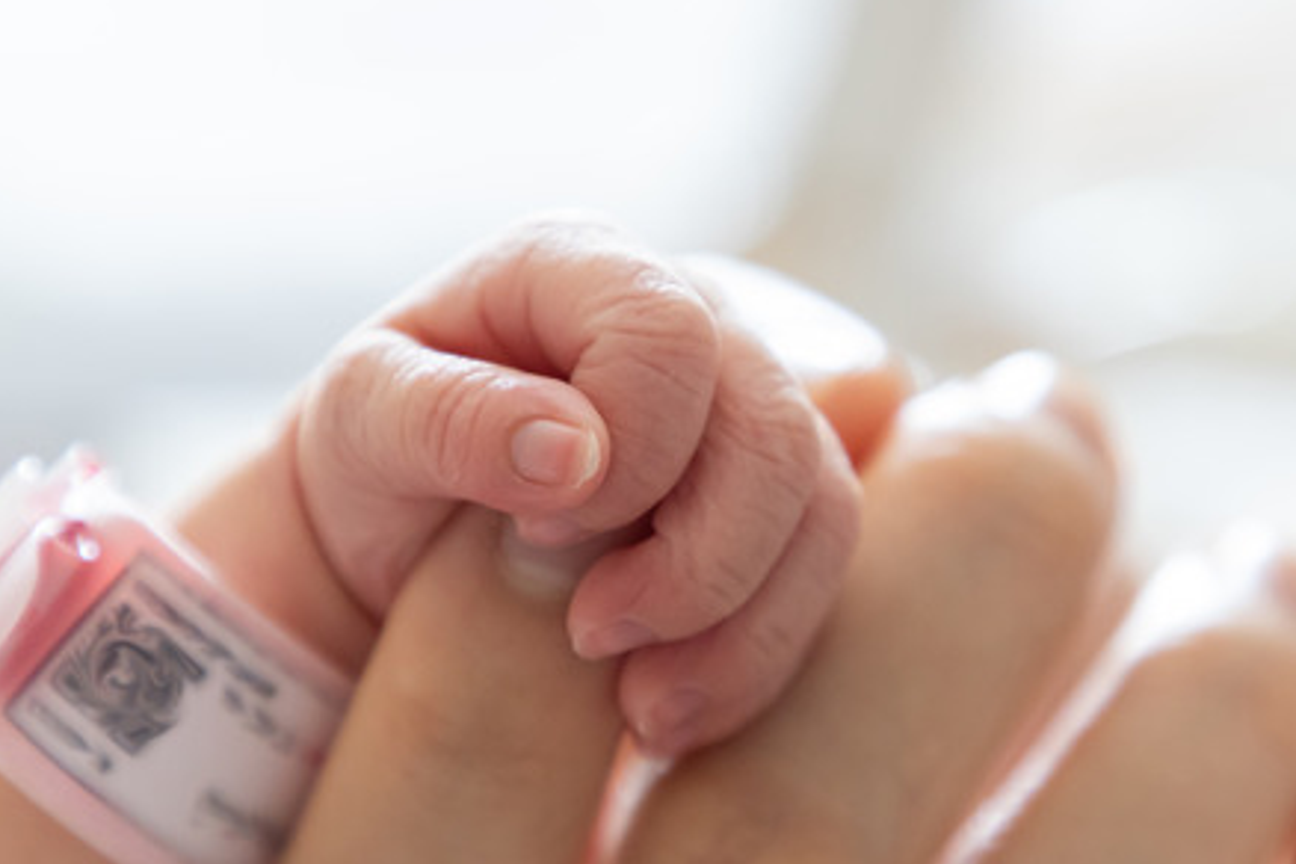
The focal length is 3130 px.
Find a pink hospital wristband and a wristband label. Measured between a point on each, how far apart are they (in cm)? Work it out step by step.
Pink hospital wristband: pixel (128, 687), depth ≈ 26.8 cm
Wristband label: pixel (179, 723), depth ≈ 27.0 cm
Difference across the image ≈ 0.5 cm
Depth difference = 27.0 − 26.8 = 0.2 cm
Total distance = √(difference across the image² + depth difference²) = √(0.5² + 0.2²) = 0.5 cm
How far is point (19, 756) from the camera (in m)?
0.267
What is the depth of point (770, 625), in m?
0.261
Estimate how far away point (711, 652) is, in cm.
26.0
